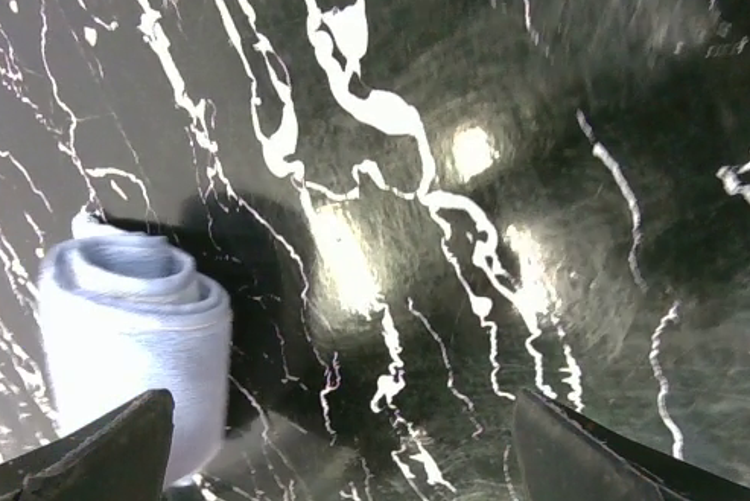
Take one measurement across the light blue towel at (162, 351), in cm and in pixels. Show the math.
Actual span ~ 7.4 cm
Edges: (42, 344), (229, 355)
Apparent span = sqrt((229 - 42)**2 + (355 - 344)**2) = 187 px
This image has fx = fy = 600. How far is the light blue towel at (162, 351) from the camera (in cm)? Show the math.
Distance from the camera = focal length * actual span / apparent span = 600 * 7.4 / 187 = 23.7 cm
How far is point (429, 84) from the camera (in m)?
0.180
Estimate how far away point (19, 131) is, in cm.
29.5
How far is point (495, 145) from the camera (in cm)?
17.8
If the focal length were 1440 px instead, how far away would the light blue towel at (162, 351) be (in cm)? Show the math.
Distance from the camera = focal length * actual span / apparent span = 1440 * 7.4 / 187 = 57.0 cm
